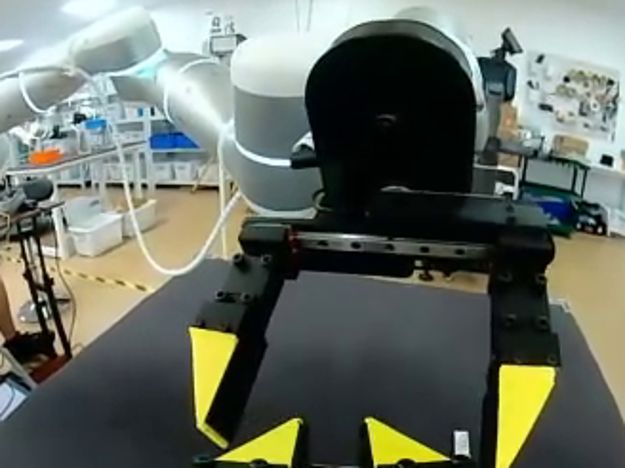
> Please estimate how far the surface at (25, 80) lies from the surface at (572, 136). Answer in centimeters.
429 cm or so.
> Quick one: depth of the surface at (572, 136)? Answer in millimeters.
Roughly 3391 mm.
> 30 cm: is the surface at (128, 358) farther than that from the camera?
Yep
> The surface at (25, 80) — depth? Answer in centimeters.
It's roughly 49 cm from the lens.
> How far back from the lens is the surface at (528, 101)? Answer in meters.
It's roughly 3.46 m from the lens.
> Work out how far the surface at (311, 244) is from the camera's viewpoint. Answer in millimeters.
Its depth is about 180 mm.
